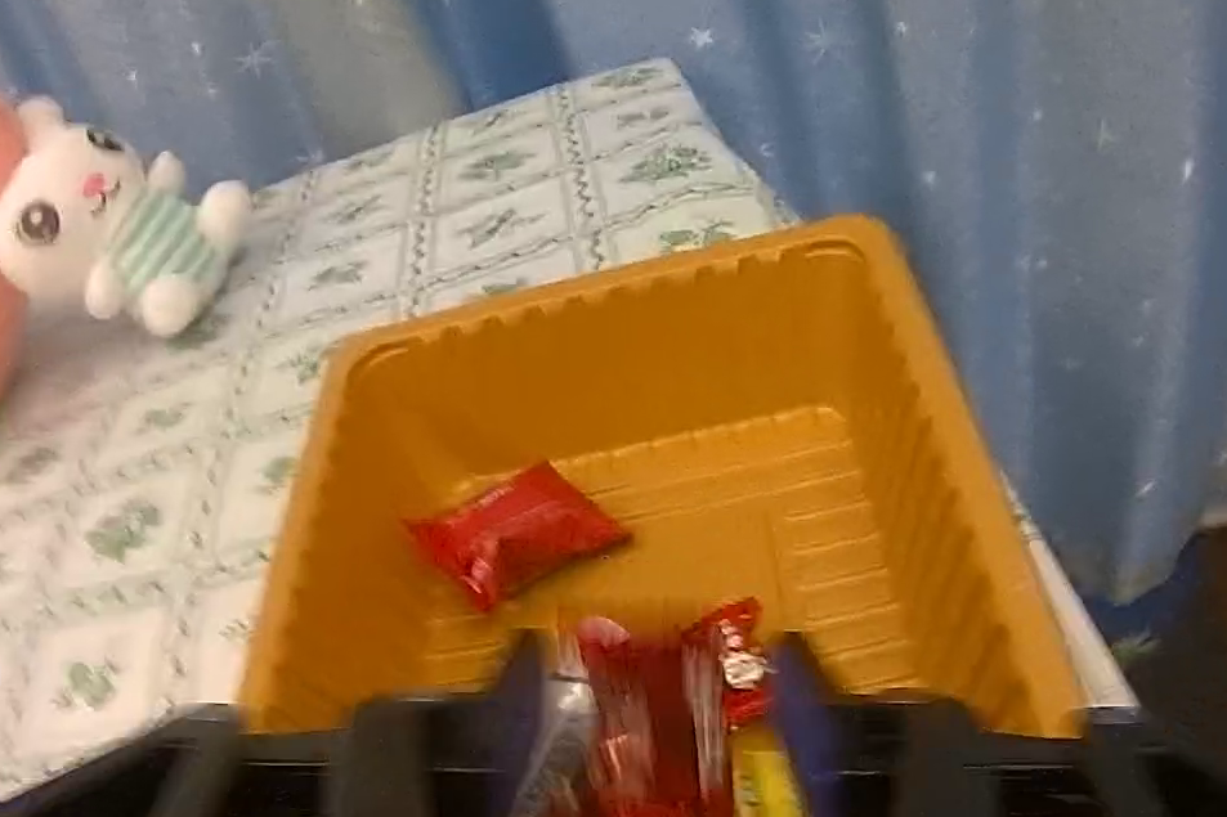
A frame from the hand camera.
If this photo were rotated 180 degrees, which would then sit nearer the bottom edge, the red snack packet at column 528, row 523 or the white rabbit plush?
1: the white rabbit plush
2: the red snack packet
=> 1
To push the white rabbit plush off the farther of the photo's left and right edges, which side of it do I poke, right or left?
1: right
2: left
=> 2
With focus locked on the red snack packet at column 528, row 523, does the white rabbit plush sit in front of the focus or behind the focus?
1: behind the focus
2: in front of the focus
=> 1
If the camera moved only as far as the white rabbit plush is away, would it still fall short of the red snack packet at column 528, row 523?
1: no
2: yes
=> 1
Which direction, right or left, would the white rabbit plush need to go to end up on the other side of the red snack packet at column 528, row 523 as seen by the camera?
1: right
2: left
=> 1
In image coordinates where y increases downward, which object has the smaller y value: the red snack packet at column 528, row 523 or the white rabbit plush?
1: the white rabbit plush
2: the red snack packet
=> 1
